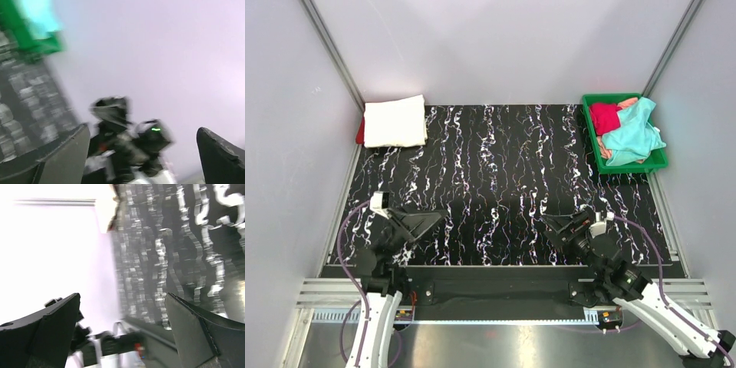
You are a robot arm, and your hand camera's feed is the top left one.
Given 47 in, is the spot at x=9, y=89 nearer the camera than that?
Yes

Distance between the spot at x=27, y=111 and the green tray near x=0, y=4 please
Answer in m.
Approximately 0.316 m

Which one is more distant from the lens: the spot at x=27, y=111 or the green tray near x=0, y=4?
The green tray near x=0, y=4

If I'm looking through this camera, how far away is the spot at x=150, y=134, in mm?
Approximately 505 mm

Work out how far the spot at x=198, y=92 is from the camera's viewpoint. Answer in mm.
Approximately 862 mm

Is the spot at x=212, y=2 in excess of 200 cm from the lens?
No

